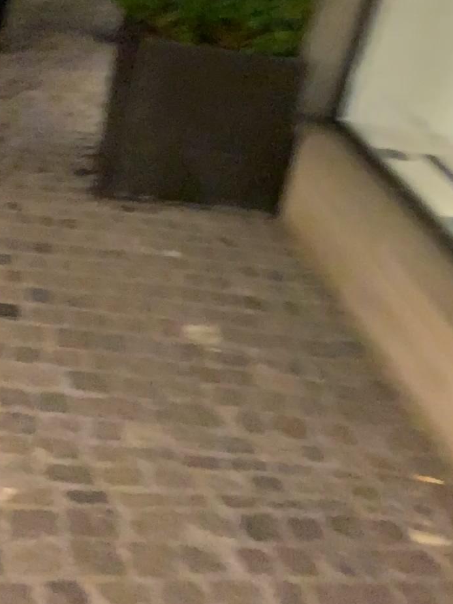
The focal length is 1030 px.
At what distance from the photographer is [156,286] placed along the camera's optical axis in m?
3.04

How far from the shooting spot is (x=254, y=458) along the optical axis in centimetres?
232

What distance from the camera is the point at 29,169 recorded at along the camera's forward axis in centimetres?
369

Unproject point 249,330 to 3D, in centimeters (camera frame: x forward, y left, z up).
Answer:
(291, -6, -8)

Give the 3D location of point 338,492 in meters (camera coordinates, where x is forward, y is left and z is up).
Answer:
(2.28, -0.24, -0.41)

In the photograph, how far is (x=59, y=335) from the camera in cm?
263

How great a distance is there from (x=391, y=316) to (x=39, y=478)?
48.8 inches

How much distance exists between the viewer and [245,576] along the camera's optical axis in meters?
1.95

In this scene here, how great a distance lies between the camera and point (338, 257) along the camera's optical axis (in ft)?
10.7

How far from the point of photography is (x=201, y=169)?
12.0ft

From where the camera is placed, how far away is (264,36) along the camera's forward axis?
135 inches

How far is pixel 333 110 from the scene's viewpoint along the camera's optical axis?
156 inches

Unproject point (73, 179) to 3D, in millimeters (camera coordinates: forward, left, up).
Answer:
(3701, 555, 446)
